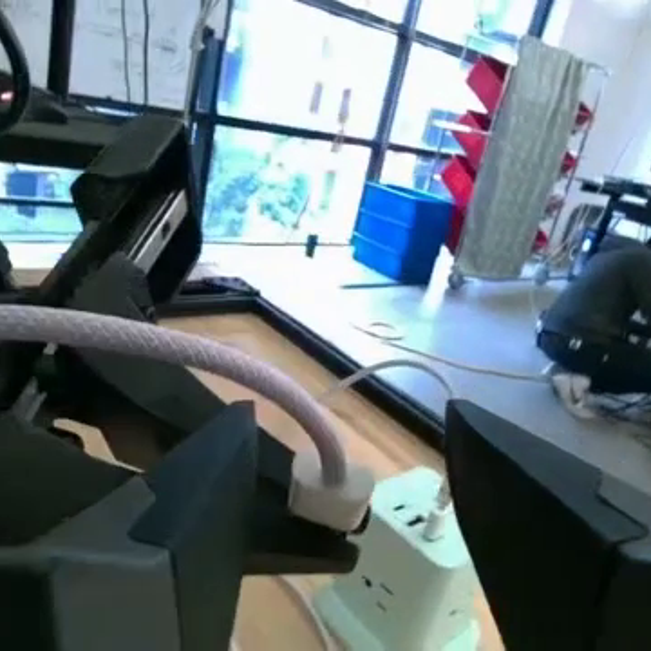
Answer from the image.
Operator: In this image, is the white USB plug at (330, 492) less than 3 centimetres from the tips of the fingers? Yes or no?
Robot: Yes.
